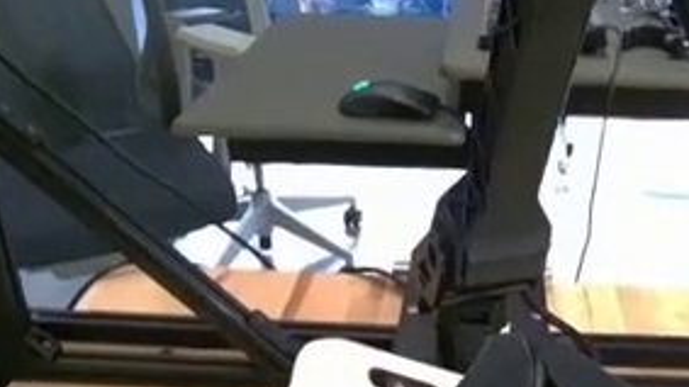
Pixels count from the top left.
Input: Which one is deeper in the image, the spot at (217, 191) or the spot at (40, 332)?
Output: The spot at (217, 191)
Input: The spot at (244, 54) vs the spot at (502, 307): is the first one farther from the camera?
Output: Yes
Input: Would the spot at (629, 193) be farther from the viewpoint than the spot at (427, 91)?
Output: Yes
Input: What is the depth value of the spot at (110, 339)? No need to be exact.
Output: Approx. 672 millimetres
Input: How much is the distance from the spot at (427, 91) to the spot at (217, 191)? No need to be exact.
Output: Approx. 877 millimetres
